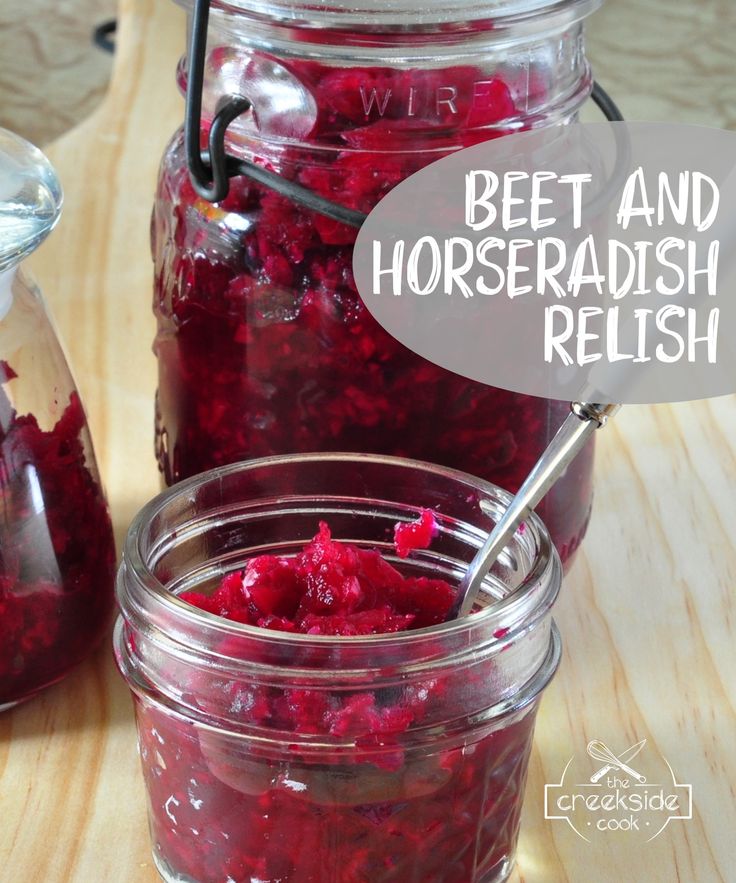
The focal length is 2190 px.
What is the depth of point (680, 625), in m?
0.419
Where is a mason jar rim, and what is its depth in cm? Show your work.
Pixel: (403, 638)
Edges: (124, 554), (559, 575)
Size in the image = sqrt((559 - 124)**2 + (575 - 554)**2) = 436 px
Actual size ~ 6.8 cm
Depth = focal length * actual size / size in the image = 2190 * 6.8 / 436 = 34.2 cm
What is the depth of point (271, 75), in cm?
38.6
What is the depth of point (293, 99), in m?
0.384
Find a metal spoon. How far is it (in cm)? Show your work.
Pixel: (531, 494)
Edges: (449, 618), (595, 404)
Size in the image = sqrt((595 - 449)**2 + (618 - 404)**2) = 259 px
Actual size ~ 4.2 cm
Depth = focal length * actual size / size in the image = 2190 * 4.2 / 259 = 35.5 cm
